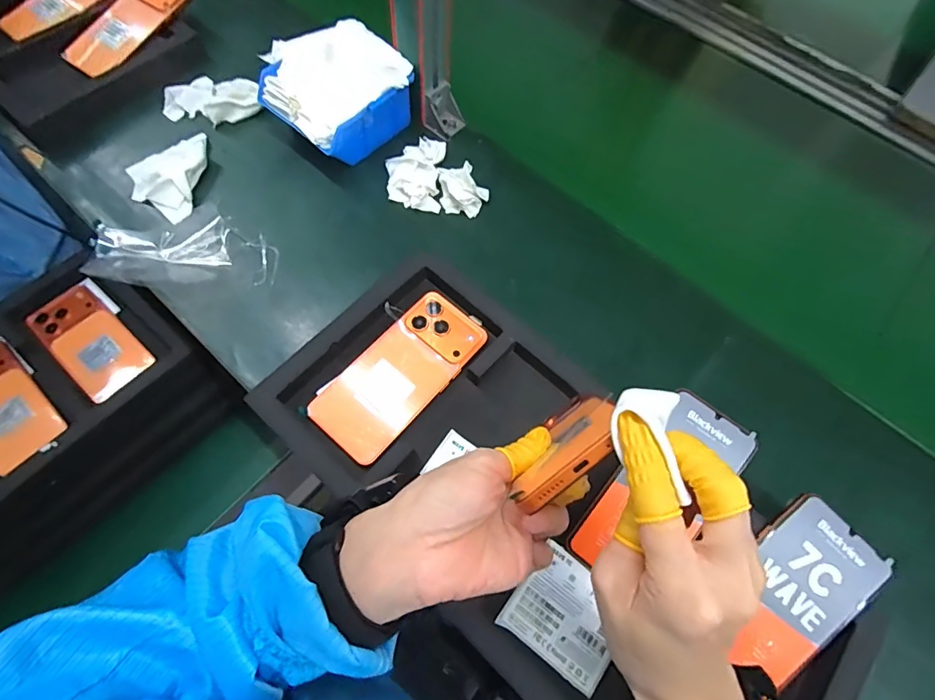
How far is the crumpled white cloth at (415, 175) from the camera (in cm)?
52.1
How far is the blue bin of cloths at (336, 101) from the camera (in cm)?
52.5
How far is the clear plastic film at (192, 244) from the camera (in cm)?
47.6
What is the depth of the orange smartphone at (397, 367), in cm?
42.0
